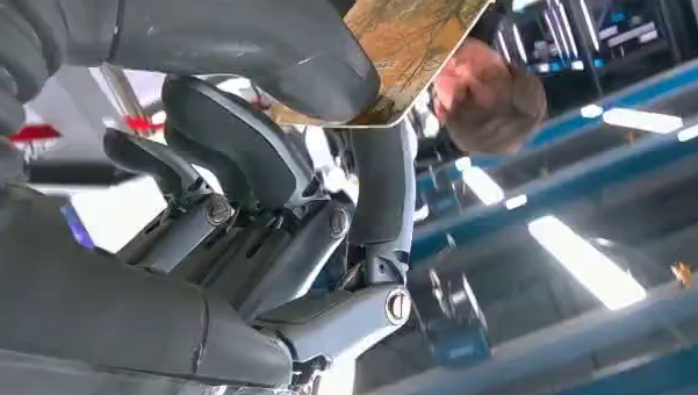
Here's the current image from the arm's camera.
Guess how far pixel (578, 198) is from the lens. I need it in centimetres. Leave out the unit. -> 403.0
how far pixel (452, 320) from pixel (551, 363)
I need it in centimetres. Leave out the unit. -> 56.8
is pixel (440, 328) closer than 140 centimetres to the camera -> No.
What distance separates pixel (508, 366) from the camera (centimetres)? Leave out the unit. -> 241.0
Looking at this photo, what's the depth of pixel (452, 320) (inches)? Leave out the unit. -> 91.4
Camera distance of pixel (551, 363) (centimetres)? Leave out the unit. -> 241.5
